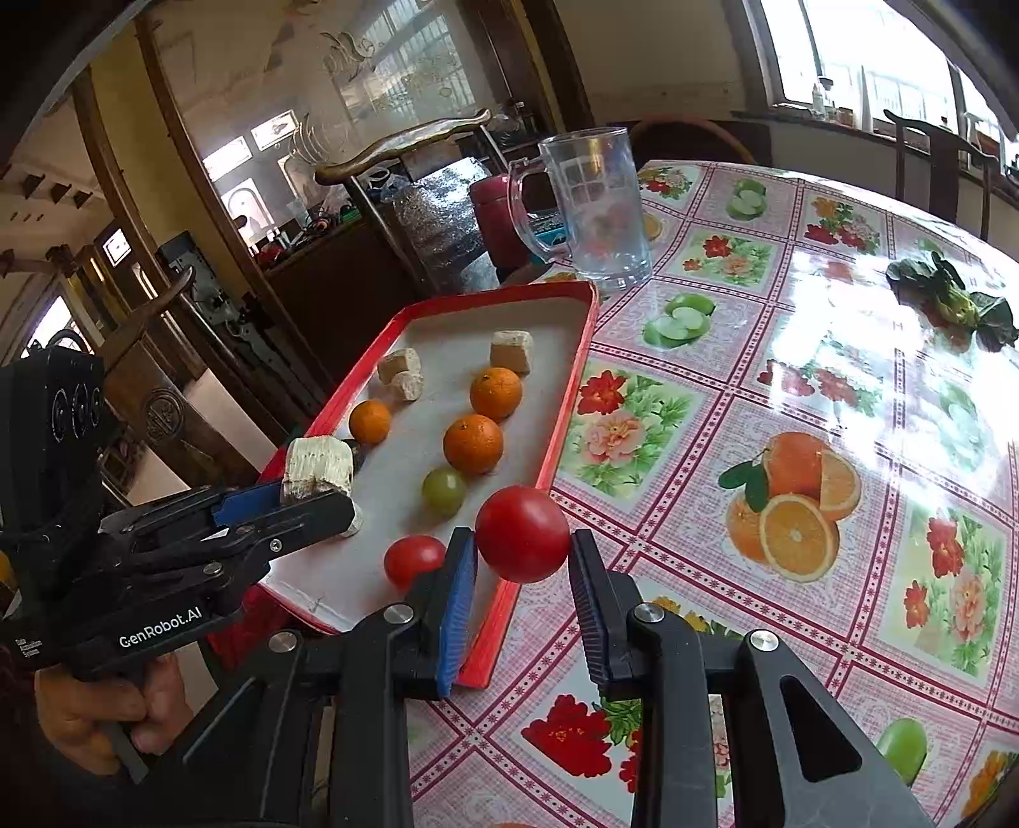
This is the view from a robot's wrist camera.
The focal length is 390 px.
Question: Quick one: depth of the tray?
Answer: Roughly 8.5 inches from the viewpoint.

Question: How wide must the gripper open to fit around the red tomato near x=521, y=533?
Answer: I'd estimate 1.1 inches.

Question: I'm trying to figure out if the pale cut chunk near x=511, y=346 or the red tomato near x=521, y=533 is closer to the camera. Which?
Answer: It's the red tomato.

